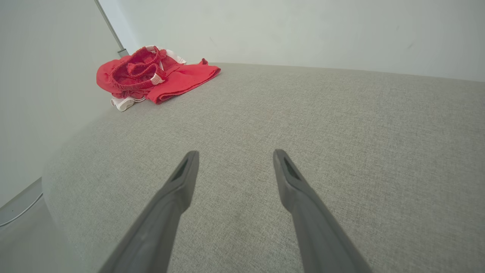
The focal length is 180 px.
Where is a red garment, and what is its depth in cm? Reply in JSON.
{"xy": [145, 74], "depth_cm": 38.8}
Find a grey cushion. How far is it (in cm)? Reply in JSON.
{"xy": [377, 132], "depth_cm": 19.6}
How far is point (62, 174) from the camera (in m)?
0.317
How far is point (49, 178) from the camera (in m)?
0.333
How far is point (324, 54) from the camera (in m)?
0.497
